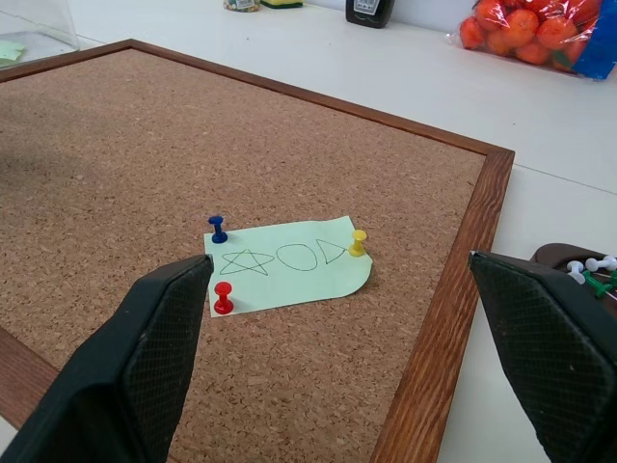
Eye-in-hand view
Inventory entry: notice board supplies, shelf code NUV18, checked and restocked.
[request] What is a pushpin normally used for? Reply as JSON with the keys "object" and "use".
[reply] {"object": "pushpin", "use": "fastening paper to a board or wall"}
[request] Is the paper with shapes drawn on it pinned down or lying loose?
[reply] Pinned down
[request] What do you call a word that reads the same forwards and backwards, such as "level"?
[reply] A palindrome
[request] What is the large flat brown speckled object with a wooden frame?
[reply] It is a cork board.
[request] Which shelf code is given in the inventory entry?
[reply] The shelf code is NUV18.
[request] How far is pixel 291,353 away from pixel 93,107 in cm?
[reply] 24.7
[request] Check whether the green note at 290,267 lies at a greater depth than pixel 95,36.
[reply] no
